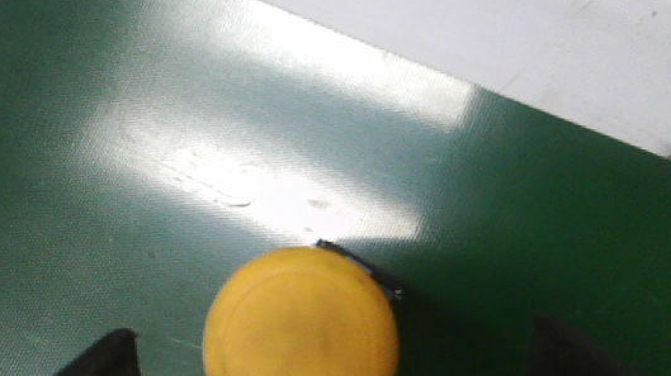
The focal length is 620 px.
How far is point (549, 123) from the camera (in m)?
0.19
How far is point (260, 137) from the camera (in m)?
0.20
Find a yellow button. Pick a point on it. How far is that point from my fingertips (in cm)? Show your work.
Where the fingertips would meet: pixel (345, 372), depth ≈ 11.7 cm
Yellow button: pixel (301, 339), depth ≈ 12.1 cm
Forward = object depth − fingertip depth = 12.1 − 11.7 = 0.4 cm
Right of the fingertips ≈ -0.8 cm
Down from the fingertips ≈ -0.5 cm
Total distance = √(forward² + right² + down²) = √(0.4² + (-0.8)² + (-0.5)²) = 1.0 cm
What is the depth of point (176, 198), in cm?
20.1
